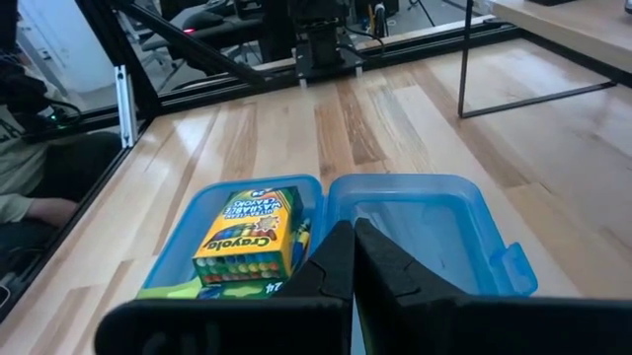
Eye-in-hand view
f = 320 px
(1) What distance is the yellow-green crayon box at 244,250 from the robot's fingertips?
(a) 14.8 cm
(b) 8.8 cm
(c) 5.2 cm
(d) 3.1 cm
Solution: a
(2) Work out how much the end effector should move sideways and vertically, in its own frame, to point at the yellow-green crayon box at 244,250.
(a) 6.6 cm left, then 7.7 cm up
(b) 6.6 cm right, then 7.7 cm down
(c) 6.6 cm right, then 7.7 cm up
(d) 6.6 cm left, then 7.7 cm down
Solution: d
